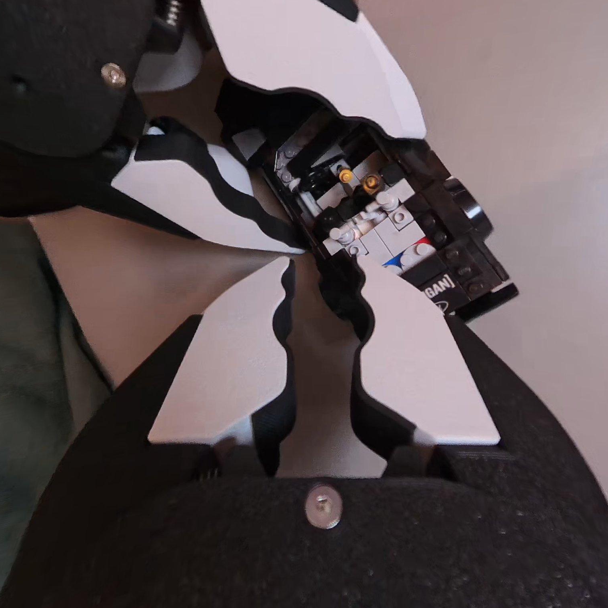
The point at column 176, row 380 is at a depth of 0.08 m.
Comparing the point at column 213, row 223 with the point at column 13, row 458, the nearer to the camera is the point at column 213, row 223.
For the point at column 90, row 453 versus the point at column 567, row 35, closer to the camera is the point at column 90, row 453.
The distance of the point at column 176, row 380 from the point at column 485, row 22 is about 0.18 m.
The segment joining the point at column 90, row 453 and the point at column 567, row 35 has a length of 0.20 m.
